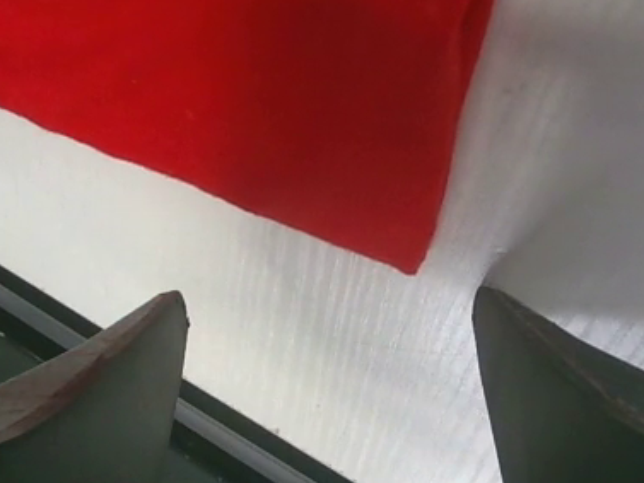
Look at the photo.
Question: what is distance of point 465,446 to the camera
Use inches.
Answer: ~6.9 inches

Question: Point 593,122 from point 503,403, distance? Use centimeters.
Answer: ~5.6 centimeters

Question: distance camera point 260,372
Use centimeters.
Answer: ~20.2 centimeters

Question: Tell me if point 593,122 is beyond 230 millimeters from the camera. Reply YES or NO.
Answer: NO

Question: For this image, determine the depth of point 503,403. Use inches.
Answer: ~5.1 inches

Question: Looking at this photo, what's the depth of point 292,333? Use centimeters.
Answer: ~18.8 centimeters

